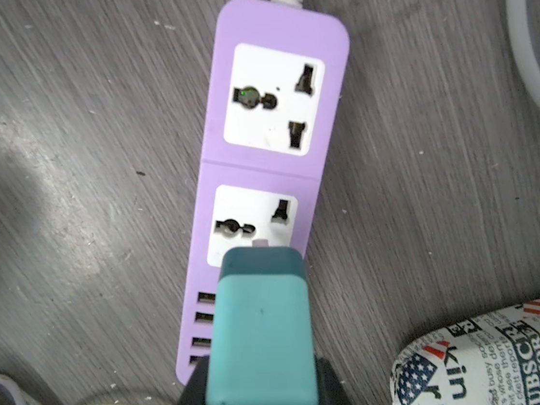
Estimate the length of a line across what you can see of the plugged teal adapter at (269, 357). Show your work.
Physical span ≈ 2.7 cm
Edge pixels: (210, 357), (314, 357)
Apparent span = 314 − 210 = 104 px
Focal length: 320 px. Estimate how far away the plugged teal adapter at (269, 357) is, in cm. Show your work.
Distance from the camera = focal length × physical span ÷ apparent span = 320 × 2.7 ÷ 104 = 8.3 cm
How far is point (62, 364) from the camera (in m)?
0.178
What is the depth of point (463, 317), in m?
0.189
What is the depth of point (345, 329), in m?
0.184
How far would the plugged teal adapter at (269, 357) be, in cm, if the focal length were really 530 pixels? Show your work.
Distance from the camera = focal length × physical span ÷ apparent span = 530 × 2.7 ÷ 104 = 13.8 cm
